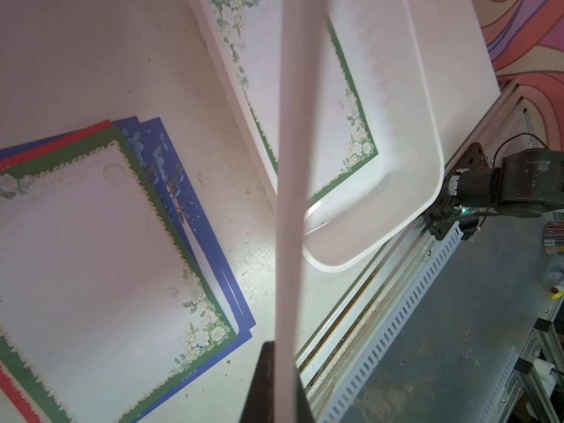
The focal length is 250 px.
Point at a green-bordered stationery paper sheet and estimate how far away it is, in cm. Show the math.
Location: (59, 260)
Edge pixels: (4, 170), (145, 408)
Apparent span = √((145 - 4)² + (408 - 170)²) = 277 px
Actual span ≈ 24.8 cm
Distance = focal length · actual span / apparent span = 250 · 24.8 / 277 = 22.4 cm
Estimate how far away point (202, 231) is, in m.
0.28
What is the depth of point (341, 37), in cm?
33.8
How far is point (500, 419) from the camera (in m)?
0.56
